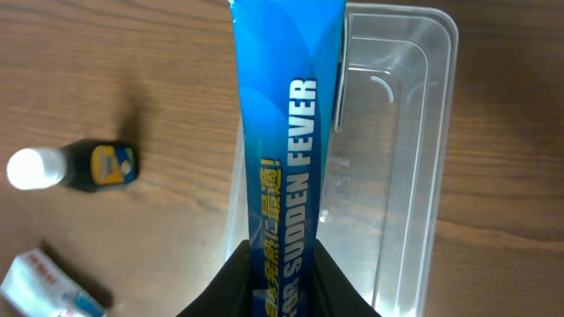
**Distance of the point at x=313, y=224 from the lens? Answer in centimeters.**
About 6.8 centimetres.

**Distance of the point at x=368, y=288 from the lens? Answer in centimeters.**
About 27.8 centimetres.

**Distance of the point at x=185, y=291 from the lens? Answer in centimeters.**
About 31.0 centimetres.

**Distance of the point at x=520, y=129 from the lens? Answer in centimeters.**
About 25.5 centimetres.

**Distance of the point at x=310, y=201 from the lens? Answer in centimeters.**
About 6.5 centimetres.

